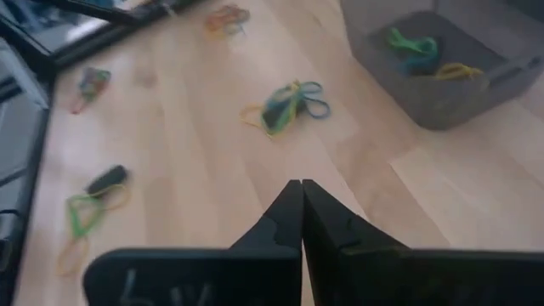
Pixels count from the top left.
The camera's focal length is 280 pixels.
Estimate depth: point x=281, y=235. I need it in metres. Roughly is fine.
around 0.06 metres
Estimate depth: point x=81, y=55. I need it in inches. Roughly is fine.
around 24 inches
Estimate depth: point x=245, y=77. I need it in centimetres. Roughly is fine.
around 42 centimetres
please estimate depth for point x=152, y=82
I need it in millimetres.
around 490 millimetres
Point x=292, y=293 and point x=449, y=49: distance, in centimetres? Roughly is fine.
around 38 centimetres
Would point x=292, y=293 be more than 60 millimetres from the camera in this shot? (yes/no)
no
